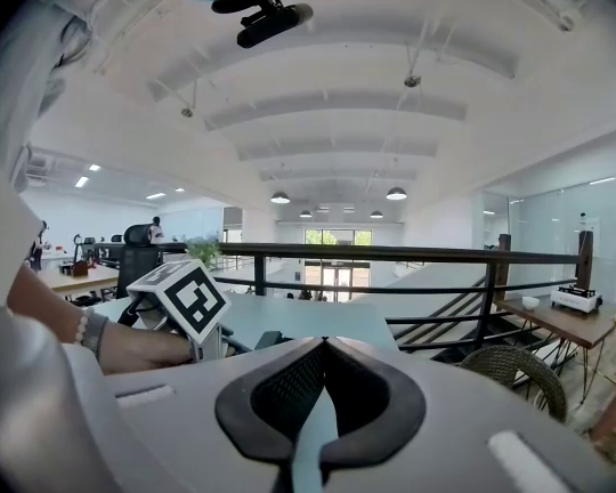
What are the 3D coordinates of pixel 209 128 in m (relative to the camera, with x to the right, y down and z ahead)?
(-2.363, -2.763, 3.369)

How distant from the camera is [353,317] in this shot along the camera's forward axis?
1.973ft

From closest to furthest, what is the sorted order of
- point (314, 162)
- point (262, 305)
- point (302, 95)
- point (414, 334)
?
1. point (262, 305)
2. point (414, 334)
3. point (302, 95)
4. point (314, 162)

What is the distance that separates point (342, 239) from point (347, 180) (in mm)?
2243

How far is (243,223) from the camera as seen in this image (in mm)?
5756

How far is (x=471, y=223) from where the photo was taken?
8.523 ft

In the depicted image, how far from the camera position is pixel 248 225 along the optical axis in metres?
5.944

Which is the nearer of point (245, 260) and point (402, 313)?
point (402, 313)

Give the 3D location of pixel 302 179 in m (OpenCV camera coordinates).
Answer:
(-0.195, -2.260, 5.642)

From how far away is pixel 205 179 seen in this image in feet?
13.217

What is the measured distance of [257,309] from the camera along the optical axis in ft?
2.267

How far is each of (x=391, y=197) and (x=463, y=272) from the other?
2545mm

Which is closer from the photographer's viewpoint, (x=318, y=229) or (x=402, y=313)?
(x=402, y=313)

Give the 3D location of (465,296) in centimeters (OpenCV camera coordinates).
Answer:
(233.0, 72.9, 187.8)

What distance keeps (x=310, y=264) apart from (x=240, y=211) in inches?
139.72

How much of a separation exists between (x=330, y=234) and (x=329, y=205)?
1.125 meters

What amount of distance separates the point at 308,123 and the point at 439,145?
326.6 centimetres

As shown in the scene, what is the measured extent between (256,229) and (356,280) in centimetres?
455.6

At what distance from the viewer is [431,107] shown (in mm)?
2191

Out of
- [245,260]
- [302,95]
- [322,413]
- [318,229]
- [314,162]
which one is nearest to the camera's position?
[322,413]

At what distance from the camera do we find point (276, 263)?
721.6 centimetres

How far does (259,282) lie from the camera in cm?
98.6

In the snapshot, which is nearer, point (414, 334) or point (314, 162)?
point (414, 334)
